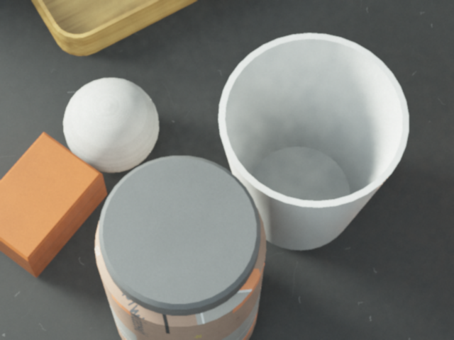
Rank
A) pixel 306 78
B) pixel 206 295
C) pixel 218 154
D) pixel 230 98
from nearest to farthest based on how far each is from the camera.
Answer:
pixel 206 295 < pixel 230 98 < pixel 306 78 < pixel 218 154

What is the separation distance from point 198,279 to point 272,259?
148 mm

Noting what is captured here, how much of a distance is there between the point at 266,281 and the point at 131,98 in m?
0.12

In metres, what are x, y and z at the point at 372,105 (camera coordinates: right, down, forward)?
(0.074, -0.033, 0.598)

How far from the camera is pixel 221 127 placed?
0.56 m

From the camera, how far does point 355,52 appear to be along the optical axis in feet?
1.89

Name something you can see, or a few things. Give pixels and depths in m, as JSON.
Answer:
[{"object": "cup", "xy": [311, 134], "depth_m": 0.657}, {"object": "block", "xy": [45, 202], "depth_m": 0.625}]

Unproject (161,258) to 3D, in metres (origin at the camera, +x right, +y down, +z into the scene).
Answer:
(-0.028, 0.039, 0.510)

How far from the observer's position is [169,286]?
0.51 m

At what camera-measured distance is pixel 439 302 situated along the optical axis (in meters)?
0.64

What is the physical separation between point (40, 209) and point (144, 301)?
0.456 ft

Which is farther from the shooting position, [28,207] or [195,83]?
[195,83]

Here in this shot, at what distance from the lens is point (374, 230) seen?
2.156 ft

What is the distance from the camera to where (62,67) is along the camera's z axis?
2.271 feet

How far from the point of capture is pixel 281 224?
1.958 feet

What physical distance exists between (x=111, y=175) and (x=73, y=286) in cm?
6.8

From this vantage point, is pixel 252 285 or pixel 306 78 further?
pixel 306 78

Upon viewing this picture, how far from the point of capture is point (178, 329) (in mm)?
524
